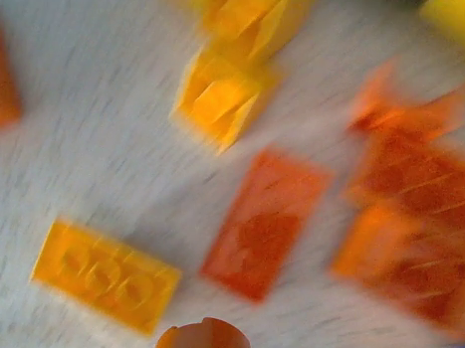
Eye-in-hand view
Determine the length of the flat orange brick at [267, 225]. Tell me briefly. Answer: Maybe 6.3 cm.
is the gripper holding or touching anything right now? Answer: It doesn't appear to be holding anything, though only a rounded orange part that may be its tip is visible at the bottom edge.
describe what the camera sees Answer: Several yellow and orange toy building bricks are scattered on a pale grey surface, with some clustered at the right edge. The image is motion-blurred, especially towards the top and right. A rounded orange part pokes in at the bottom edge, possibly a gripper tip.
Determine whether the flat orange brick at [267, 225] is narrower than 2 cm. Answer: Nope.
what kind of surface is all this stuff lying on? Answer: A pale grey surface that looks streaky from motion blur.
